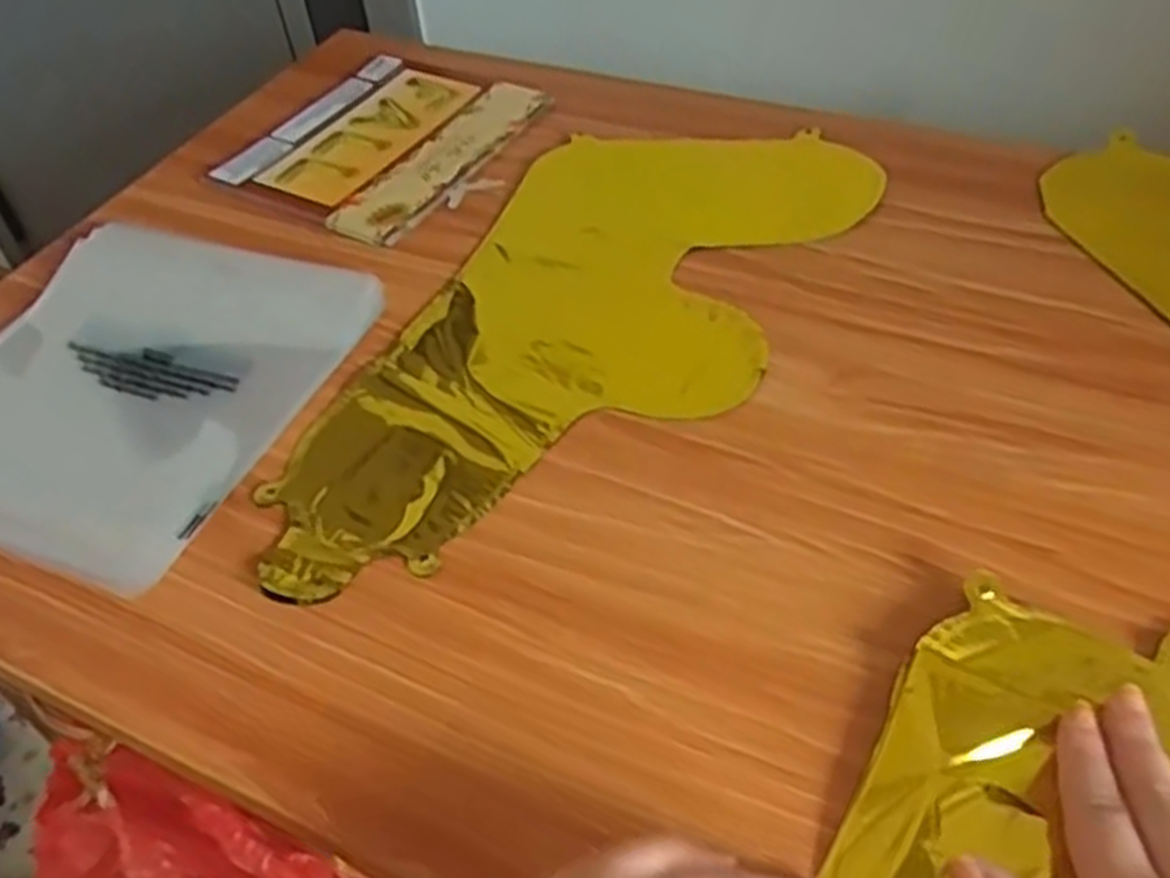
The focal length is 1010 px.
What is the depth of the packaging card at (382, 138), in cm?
70.5
